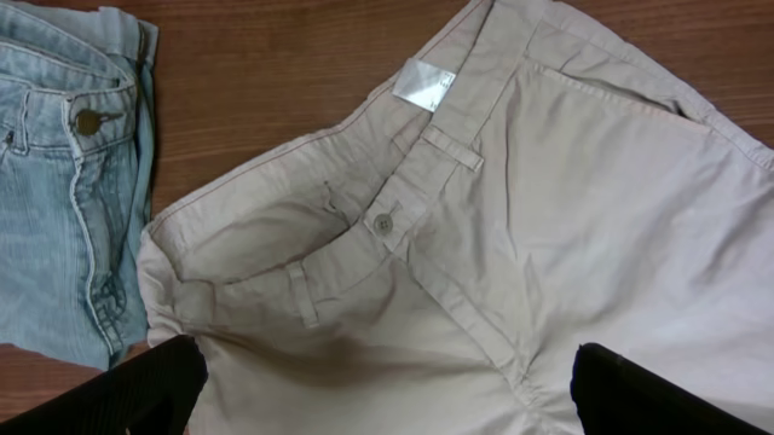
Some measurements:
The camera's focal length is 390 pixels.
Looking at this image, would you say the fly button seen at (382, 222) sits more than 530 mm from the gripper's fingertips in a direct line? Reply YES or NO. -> NO.
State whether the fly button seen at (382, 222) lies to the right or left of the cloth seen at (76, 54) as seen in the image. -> Right.
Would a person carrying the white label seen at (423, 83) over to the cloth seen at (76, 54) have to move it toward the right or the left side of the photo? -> Left.
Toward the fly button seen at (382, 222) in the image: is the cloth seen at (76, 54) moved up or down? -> Down.
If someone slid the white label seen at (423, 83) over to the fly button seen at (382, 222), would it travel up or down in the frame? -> Down.
